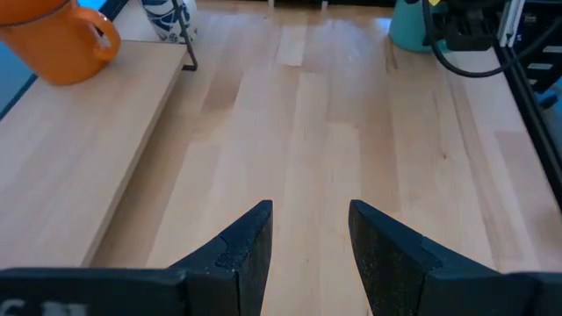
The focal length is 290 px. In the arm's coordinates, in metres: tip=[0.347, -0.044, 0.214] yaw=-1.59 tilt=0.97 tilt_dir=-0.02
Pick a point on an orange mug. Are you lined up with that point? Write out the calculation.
Orange mug: at (54, 40)
Where the gripper would land if it went straight down: (295, 305)
Offset right in the image: about -0.297 m
Offset up in the image: about 0.277 m
Image right, in the arm's axes = (cos(yaw), sin(yaw)) = (cos(-1.59), sin(-1.59)) = (-0.019, -1.000)
Image up, in the arm's axes = (-sin(yaw), cos(yaw)) = (1.000, -0.019)
Move = offset right * image right + offset up * image up = -0.297 * (-0.019, -1.000) + 0.277 * (1.000, -0.019) = (0.283, 0.292) m
New position = tip + move = (0.347, -0.044) + (0.283, 0.292) = (0.630, 0.248) m
Length of the move = sqrt(0.283^2 + 0.292^2) = 0.407 m
Lined up (within 0.02 m)? 0.407 >= 0.02, so no
